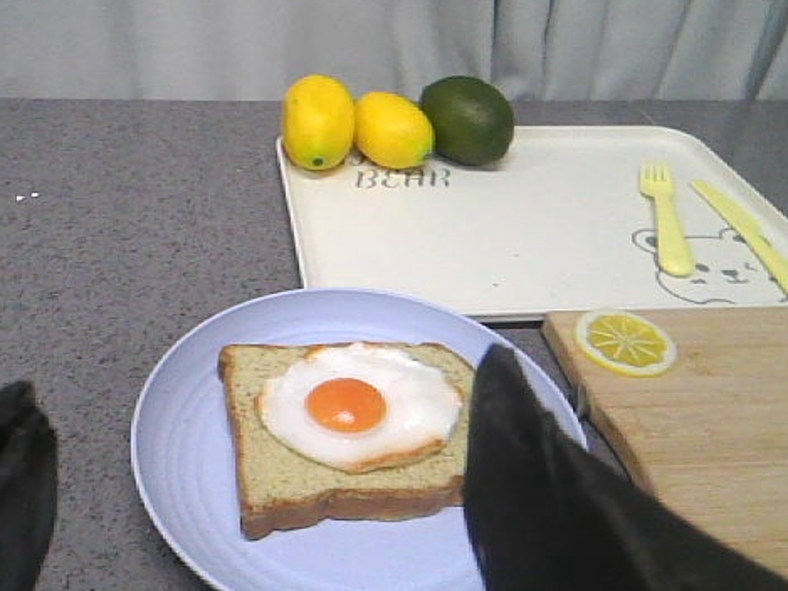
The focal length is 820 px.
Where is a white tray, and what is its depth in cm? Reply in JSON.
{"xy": [536, 234], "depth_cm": 62.3}
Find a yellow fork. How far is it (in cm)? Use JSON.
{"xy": [656, 178], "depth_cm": 68.5}
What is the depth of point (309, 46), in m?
0.780
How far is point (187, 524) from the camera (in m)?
0.382
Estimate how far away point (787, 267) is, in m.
0.590
